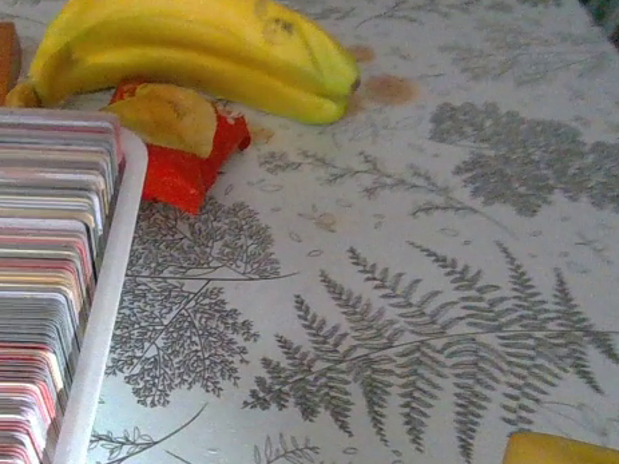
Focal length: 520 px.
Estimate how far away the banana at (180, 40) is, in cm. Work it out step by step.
Physical size ≈ 14.4 cm
Edges: (45, 31), (348, 53)
Size in pixels = √((348 − 45)² + (53 − 31)²) = 304 px
Depth = focal length × physical size ÷ size in pixels = 520 × 14.4 ÷ 304 = 24.6 cm
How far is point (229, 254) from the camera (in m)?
0.232
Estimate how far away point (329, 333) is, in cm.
21.2
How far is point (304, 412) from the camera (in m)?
0.192
